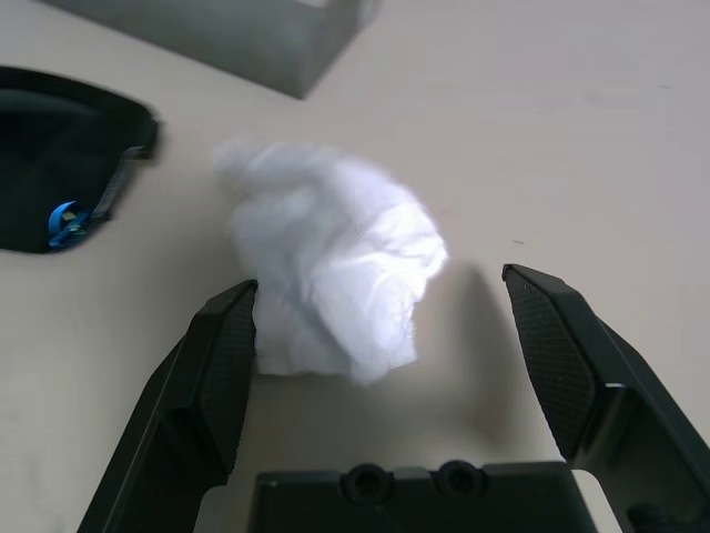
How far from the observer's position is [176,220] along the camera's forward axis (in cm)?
13.8

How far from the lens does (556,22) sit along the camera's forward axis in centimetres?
22.3

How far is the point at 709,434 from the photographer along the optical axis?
4.54 inches

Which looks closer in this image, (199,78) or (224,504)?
(224,504)

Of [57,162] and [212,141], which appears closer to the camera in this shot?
[57,162]

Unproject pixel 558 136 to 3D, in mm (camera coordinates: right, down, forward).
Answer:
(85, -53, 176)

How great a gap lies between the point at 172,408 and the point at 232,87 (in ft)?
0.459

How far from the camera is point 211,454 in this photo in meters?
0.083

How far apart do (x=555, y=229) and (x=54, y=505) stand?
0.161m

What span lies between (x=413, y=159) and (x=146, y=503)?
134 millimetres

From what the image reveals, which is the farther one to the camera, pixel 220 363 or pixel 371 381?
pixel 371 381

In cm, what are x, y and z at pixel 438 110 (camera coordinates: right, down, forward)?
(3.6, -6.4, 17.8)

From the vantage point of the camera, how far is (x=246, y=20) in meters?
0.165

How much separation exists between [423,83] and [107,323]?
152mm

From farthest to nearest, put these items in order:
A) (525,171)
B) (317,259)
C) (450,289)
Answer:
(525,171), (450,289), (317,259)

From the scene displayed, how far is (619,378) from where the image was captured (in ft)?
0.251

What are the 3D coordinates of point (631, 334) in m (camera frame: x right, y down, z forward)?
(0.085, 0.021, 0.130)

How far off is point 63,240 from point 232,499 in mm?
89

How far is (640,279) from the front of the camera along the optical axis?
0.142 meters

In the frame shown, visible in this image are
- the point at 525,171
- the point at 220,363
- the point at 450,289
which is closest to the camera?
the point at 220,363

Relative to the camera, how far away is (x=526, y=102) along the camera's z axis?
0.186 m

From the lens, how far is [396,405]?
4.45 inches

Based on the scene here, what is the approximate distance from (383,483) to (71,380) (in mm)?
90
